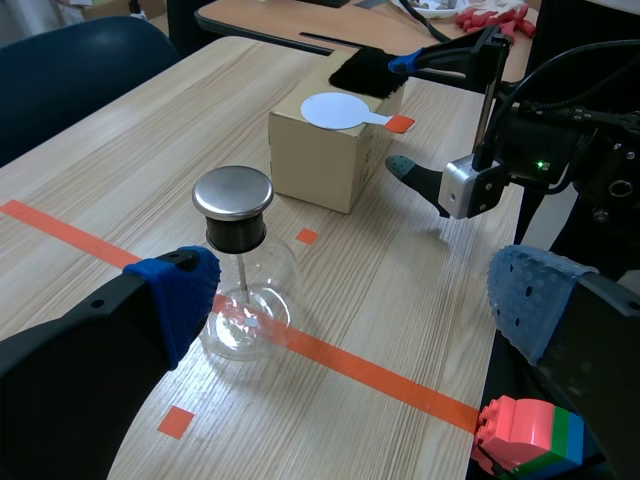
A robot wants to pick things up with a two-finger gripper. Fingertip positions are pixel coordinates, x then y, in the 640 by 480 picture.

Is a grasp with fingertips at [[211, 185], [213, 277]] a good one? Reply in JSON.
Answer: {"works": true}

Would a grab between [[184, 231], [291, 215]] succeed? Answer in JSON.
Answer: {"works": true}

